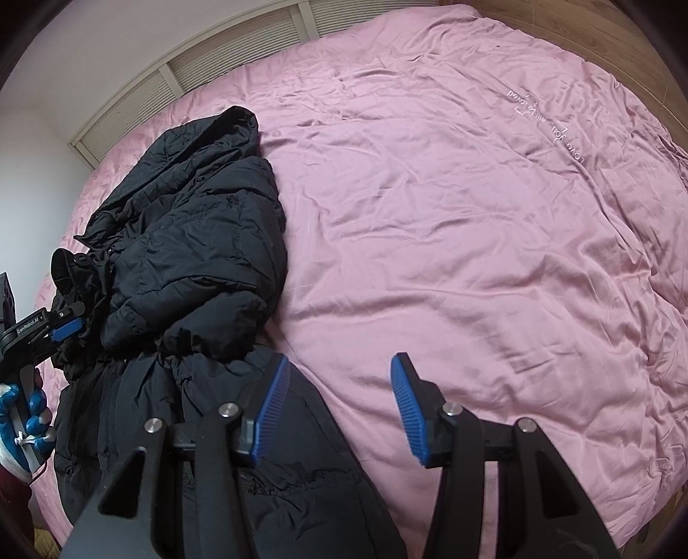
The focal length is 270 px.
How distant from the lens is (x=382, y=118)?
1.261 feet

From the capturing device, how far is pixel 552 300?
0.203 meters

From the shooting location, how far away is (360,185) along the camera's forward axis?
0.320 metres

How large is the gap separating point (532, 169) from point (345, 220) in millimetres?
287

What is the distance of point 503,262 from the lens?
0.751 feet

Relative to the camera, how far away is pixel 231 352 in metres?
0.224

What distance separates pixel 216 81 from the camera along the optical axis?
731 mm

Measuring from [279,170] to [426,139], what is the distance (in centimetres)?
22.9

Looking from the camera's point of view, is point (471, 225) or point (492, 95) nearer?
point (471, 225)

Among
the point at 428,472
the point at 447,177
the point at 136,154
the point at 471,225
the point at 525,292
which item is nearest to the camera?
the point at 428,472

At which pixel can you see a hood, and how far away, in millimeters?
(189,241), 250 millimeters

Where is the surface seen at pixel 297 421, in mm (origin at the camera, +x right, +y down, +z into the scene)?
(-33, 102, 183)

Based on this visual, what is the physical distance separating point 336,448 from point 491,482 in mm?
139

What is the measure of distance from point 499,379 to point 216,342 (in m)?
0.252

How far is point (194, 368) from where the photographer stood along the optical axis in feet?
0.704

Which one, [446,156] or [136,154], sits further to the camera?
[136,154]

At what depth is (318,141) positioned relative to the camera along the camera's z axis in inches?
14.94

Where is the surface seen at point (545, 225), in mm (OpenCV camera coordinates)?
(242, -75, 236)

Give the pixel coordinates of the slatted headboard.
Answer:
[207, 65]
